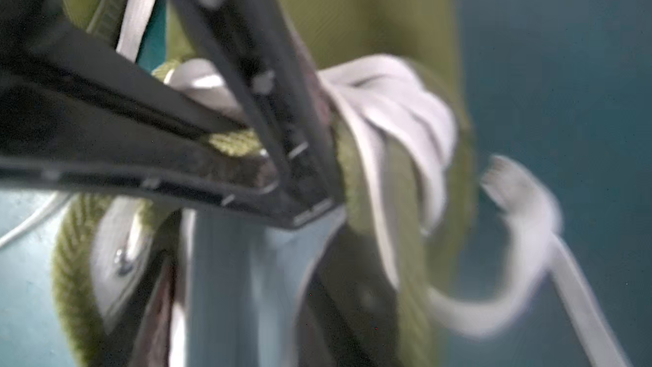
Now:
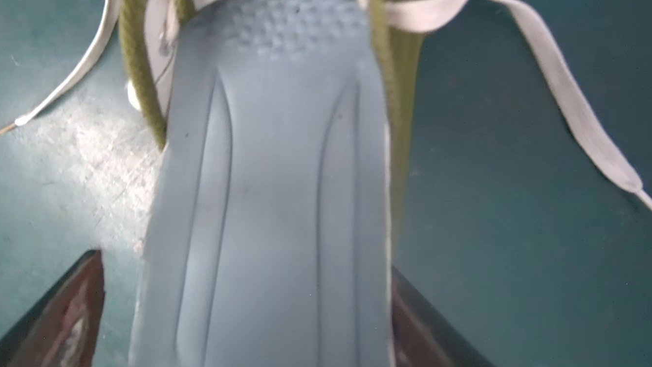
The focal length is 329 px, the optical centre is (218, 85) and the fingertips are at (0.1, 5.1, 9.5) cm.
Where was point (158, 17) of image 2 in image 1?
[115, 236]
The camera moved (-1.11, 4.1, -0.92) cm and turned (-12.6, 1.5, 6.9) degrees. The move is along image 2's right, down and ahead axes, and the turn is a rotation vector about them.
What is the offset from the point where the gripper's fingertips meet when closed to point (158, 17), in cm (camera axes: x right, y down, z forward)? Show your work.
Match in image 1: (115, 236)
Lens distortion: small, but non-square pixels can throw off triangulation
Depth by eye ~ 10.0 cm
Right of the camera ~ -1.8 cm
Down from the camera ~ -1.9 cm
From the fingertips = (right, down, depth) - fingertips = (-1.8, -1.9, 10.0) - (0.1, 5.1, 9.5) = (-1.9, -7.0, 0.5) cm
Would the fingertips close on that exact spot? no
